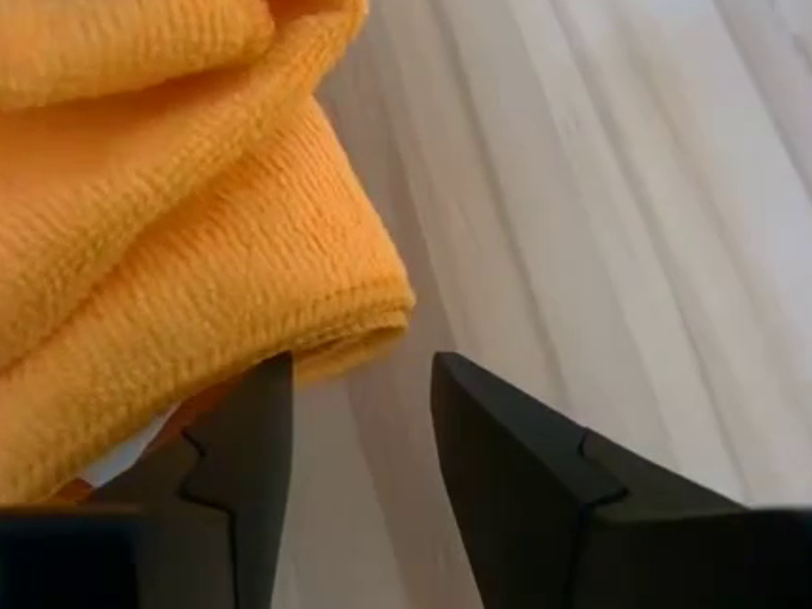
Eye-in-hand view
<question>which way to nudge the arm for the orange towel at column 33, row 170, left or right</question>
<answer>left</answer>
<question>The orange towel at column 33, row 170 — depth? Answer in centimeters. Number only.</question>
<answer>9.5</answer>
